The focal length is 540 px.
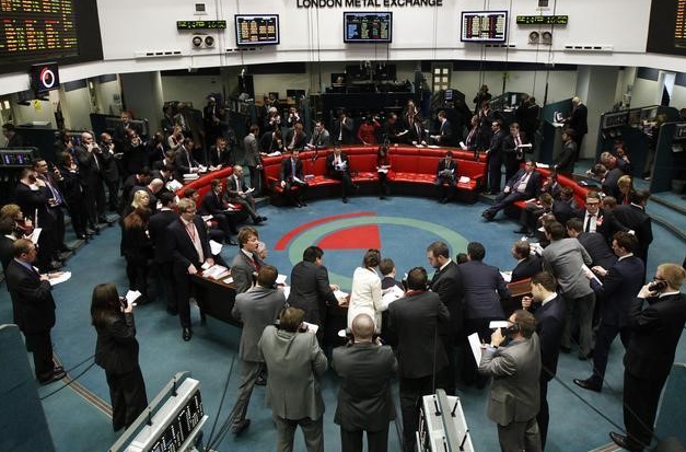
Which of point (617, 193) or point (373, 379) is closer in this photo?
point (373, 379)

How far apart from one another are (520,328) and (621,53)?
1205cm

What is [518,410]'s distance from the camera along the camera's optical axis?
4.27m

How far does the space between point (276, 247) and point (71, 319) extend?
3.56 m

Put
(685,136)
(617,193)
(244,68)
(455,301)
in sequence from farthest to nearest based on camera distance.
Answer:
1. (244,68)
2. (685,136)
3. (617,193)
4. (455,301)

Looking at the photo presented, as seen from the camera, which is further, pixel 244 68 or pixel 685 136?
pixel 244 68

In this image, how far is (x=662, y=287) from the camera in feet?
14.3

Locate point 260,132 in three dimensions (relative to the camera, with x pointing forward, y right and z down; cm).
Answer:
(1533, -231, -263)

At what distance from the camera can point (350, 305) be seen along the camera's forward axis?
5.36m

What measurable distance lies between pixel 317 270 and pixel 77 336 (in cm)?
367

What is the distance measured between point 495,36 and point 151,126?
411 inches

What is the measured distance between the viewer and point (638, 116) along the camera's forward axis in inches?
524

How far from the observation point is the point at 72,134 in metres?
11.5

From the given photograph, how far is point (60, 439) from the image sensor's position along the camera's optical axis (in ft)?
17.3

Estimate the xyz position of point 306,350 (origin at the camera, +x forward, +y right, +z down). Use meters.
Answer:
(4.16, -0.27, 0.95)

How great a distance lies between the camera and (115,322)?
15.2ft

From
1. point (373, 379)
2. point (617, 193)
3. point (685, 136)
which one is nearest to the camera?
point (373, 379)

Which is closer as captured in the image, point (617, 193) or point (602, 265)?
point (602, 265)

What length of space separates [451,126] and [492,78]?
6554 mm

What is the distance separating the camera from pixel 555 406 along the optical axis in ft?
18.2

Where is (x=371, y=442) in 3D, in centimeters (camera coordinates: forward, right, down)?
(427, 23, 171)

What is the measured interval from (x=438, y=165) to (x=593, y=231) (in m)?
5.73

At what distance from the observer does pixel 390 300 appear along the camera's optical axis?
18.7ft
